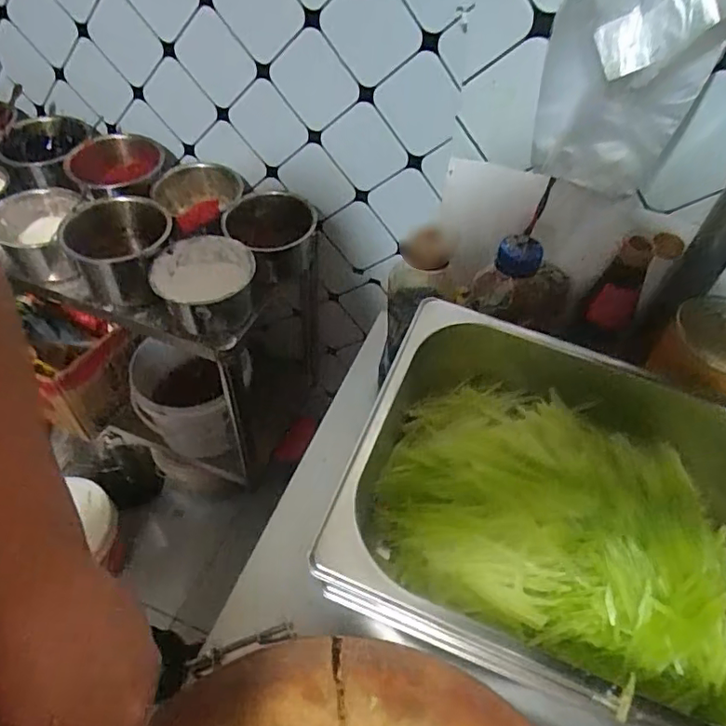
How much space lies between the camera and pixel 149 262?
2.366 feet

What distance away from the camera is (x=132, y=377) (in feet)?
3.287

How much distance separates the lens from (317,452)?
1.920 ft

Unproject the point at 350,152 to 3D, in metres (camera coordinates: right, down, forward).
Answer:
(-0.019, -0.298, 0.774)

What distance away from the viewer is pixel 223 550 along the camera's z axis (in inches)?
54.08

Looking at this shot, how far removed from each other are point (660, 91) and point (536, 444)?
0.287 meters

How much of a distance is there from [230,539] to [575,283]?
1.081 m

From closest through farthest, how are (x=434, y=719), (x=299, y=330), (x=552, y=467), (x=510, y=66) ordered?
(x=434, y=719) → (x=552, y=467) → (x=510, y=66) → (x=299, y=330)

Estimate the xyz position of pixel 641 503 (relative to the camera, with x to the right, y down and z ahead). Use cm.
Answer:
(22.3, 11.2, 44.6)

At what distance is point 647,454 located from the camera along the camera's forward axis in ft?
1.551

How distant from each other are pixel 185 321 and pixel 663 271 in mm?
555

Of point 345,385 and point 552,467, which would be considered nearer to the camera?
point 552,467

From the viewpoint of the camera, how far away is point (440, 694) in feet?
1.305

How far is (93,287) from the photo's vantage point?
0.768 metres

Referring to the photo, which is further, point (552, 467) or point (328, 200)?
point (328, 200)

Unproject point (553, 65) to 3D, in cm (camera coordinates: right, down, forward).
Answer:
(16.1, -25.2, 46.6)

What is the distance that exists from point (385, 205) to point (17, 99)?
0.670m

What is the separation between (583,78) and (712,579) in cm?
40.3

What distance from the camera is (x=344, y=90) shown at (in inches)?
30.50

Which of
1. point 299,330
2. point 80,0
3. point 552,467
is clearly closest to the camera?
point 552,467

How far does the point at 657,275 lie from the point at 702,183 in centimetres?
9.7

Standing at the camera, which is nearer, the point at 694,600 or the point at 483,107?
the point at 694,600

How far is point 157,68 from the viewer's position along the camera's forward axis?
2.696 ft
